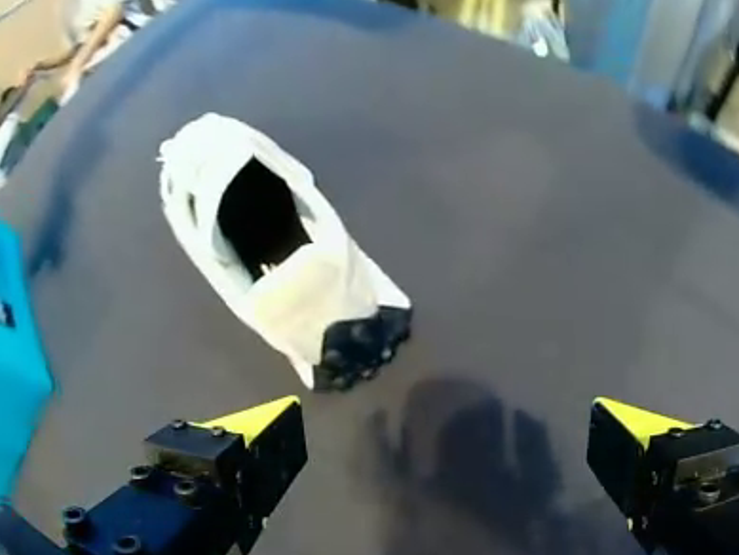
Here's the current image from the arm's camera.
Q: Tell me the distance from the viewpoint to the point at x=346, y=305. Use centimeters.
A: 21 cm
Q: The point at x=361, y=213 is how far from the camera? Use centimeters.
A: 33 cm
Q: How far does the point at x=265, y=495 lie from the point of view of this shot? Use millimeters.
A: 90 mm
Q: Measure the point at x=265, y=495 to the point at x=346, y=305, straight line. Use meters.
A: 0.13 m
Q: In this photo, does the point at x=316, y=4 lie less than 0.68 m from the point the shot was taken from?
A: yes
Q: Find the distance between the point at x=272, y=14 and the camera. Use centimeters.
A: 53 cm
